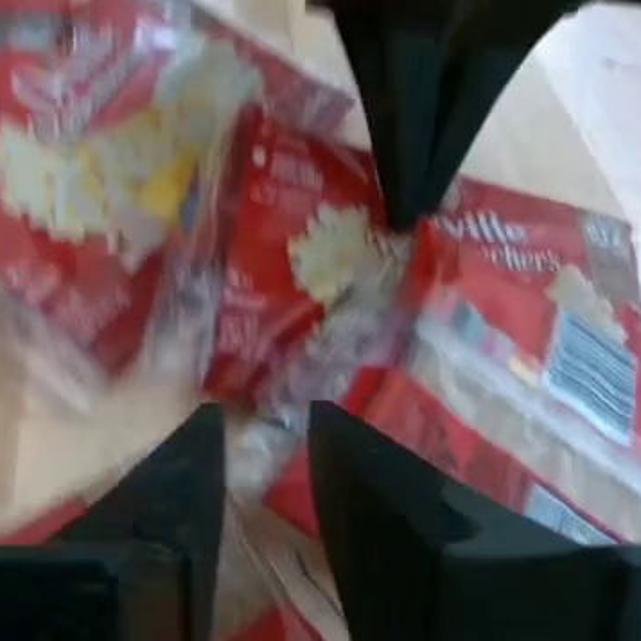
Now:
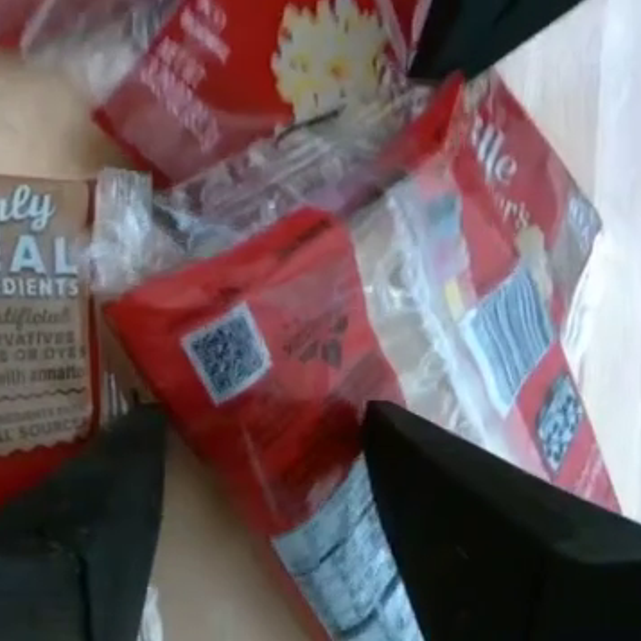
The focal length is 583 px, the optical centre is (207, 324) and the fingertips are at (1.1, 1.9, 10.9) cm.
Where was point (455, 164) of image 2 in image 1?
[455, 273]
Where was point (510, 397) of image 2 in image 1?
[625, 426]
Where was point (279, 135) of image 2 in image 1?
[318, 328]
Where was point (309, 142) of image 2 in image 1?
[341, 321]
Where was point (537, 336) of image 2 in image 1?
[617, 363]
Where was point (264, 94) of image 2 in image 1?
[302, 311]
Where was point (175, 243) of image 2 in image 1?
[288, 434]
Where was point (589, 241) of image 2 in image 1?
[626, 242]
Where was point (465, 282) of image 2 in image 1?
[522, 354]
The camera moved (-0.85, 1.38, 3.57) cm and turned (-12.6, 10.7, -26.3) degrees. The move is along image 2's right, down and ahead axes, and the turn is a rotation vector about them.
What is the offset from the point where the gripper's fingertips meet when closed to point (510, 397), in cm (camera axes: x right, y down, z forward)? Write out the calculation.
Same point in image 1: (625, 426)
Lens distortion: small
With the camera's turn undone = (625, 426) rotated by (12.6, -10.7, 26.3) degrees = (421, 426)
Shift in x = 421 - 510 = -89 px
Pixels from centre = 421 - 207 = 214 px
Depth = (focal length * move right - pixels from centre * move ahead) / shift = (583 * (-0.85) - 214 * 3.57) / (-89) = (-495.55 - 763.98) / (-89) = -1259.53 / (-89) = 14.2 cm
Right of the camera = (x - centre x) * depth / focal length = (510 - 207) * 14.2 / 583 = 7.4 cm
Down from the camera = (y - centre y) * depth / focal length = (397 - 324) * 14.2 / 583 = 1.8 cm
Offset = (right, down, depth) - fingertips = (7.4, 1.8, 14.2) - (1.1, 1.9, 10.9) = (6.3, -0.1, 3.3) cm
Between the fingers? no
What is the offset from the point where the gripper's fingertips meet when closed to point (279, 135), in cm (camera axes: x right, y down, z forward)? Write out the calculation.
Same point in image 1: (318, 328)
Lens distortion: small
With the camera's turn undone = (318, 328) rotated by (12.6, -10.7, 26.3) degrees = (228, 228)
Shift in y = 228 - 135 = 93 px
Pixels from centre = 228 - 324 = -96 px
Depth = (focal length * move down - pixels from centre * move ahead) / shift = (583 * 1.38 - (-96) * 3.57) / 93 = (804.54 - (-342.72)) / 93 = 1147.26 / 93 = 12.3 cm
Right of the camera = (x - centre x) * depth / focal length = (279 - 207) * 12.3 / 583 = 1.5 cm
Down from the camera = (y - centre y) * depth / focal length = (135 - 324) * 12.3 / 583 = -4.0 cm
Offset = (right, down, depth) - fingertips = (1.5, -4.0, 12.3) - (1.1, 1.9, 10.9) = (0.4, -5.9, 1.4) cm
Between the fingers? no
